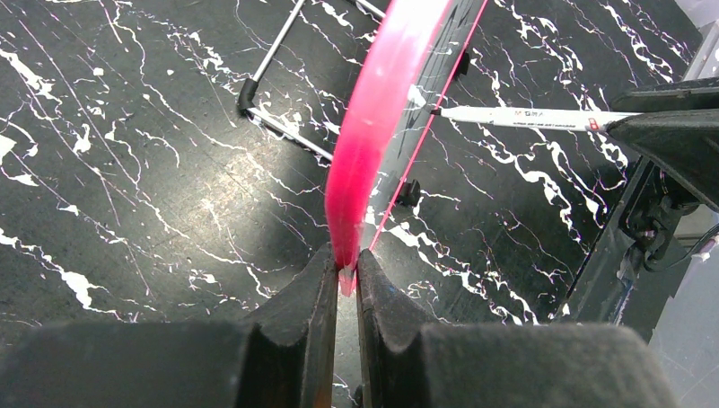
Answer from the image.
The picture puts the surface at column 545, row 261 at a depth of 15.7 inches.
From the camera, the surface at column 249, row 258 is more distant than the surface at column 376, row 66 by 8.8 inches.
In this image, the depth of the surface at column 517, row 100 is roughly 16.4 inches.
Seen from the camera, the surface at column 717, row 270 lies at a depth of 19.5 inches.
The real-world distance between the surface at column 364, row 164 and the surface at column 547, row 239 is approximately 14.8 inches.
